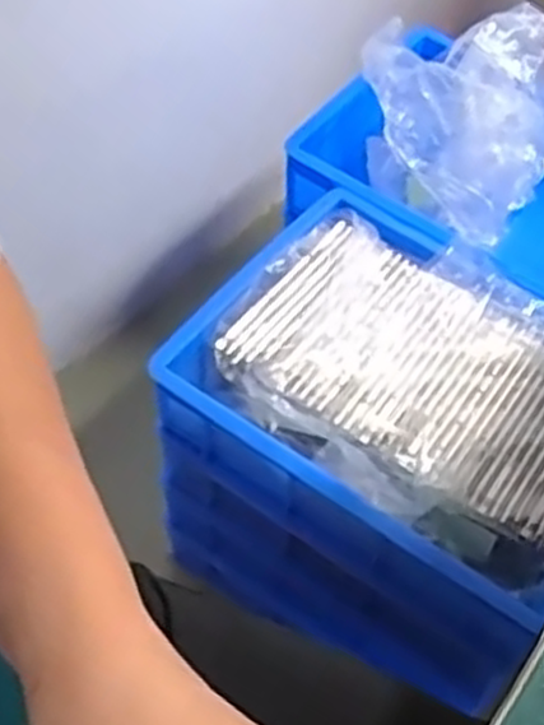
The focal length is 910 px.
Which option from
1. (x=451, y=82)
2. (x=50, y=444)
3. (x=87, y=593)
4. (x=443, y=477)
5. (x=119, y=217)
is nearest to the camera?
(x=87, y=593)

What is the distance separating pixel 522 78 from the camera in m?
0.968

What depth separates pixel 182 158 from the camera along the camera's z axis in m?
1.543

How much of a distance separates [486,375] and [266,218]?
71.9 centimetres

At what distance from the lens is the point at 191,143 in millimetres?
1537

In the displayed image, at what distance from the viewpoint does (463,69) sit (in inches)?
39.61

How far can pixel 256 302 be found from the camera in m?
0.890

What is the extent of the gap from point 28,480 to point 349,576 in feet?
1.910

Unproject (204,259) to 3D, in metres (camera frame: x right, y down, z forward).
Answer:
(-0.108, -0.172, 1.515)

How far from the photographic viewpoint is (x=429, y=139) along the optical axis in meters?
0.966

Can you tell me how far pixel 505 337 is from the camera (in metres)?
0.862

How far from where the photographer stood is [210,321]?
86.1cm

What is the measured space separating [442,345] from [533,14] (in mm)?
414

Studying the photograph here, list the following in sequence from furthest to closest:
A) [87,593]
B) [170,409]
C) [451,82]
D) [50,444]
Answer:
[451,82] → [170,409] → [50,444] → [87,593]

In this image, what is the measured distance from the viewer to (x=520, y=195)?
41.00 inches

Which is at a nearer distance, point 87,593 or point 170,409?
point 87,593

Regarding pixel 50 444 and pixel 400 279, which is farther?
pixel 400 279

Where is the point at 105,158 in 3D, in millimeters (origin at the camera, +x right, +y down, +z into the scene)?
(-269, -335, 1512)

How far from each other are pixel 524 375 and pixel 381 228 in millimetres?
226

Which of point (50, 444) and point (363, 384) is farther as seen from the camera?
point (363, 384)

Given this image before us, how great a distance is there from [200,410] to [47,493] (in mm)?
489

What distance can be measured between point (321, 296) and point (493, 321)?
172 mm

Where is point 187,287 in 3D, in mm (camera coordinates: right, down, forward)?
(-135, -125, 1512)
